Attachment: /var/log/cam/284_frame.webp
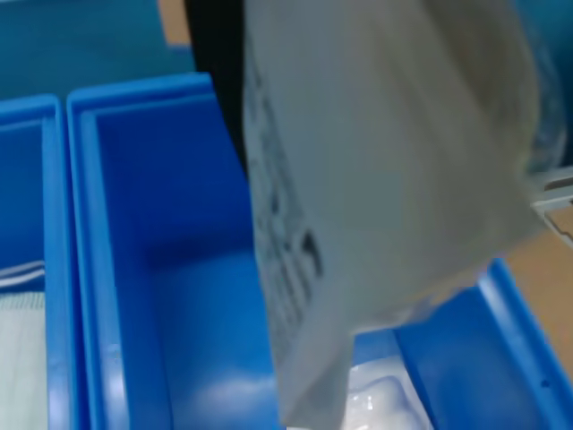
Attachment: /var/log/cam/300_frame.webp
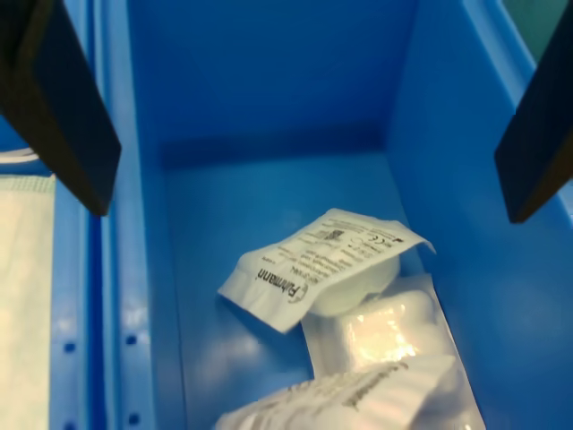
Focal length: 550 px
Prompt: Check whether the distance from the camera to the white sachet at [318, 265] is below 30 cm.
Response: Yes.

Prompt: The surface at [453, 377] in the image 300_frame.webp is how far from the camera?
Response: 23.4 cm.

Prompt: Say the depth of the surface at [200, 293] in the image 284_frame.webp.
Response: 32.5 cm.

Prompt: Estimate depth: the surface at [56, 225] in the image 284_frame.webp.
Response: 21.4 cm.

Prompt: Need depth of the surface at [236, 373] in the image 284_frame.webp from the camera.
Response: 30.0 cm.

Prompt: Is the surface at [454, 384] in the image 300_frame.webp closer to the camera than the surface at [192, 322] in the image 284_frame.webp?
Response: Yes.

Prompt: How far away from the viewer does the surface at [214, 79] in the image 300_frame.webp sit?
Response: 27.6 cm.

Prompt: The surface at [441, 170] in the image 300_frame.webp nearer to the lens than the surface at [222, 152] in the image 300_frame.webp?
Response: Yes.

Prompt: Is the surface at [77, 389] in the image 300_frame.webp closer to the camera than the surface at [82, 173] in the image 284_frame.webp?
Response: Yes.

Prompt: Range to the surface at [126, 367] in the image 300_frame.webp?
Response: 14.0 cm.

